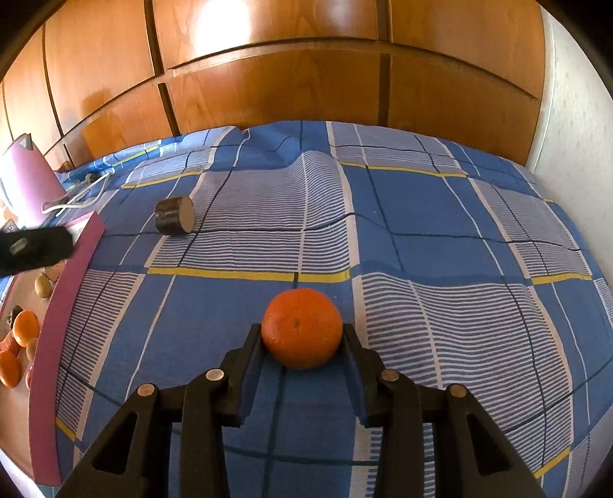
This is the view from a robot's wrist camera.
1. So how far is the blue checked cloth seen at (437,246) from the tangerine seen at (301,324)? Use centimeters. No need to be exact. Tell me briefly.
About 13 cm apart.
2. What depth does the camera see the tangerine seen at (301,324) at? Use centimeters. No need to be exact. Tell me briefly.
Around 10 cm.
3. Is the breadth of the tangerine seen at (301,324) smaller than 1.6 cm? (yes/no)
No.
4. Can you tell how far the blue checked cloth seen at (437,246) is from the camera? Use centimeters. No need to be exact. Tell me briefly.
I'd estimate 16 cm.
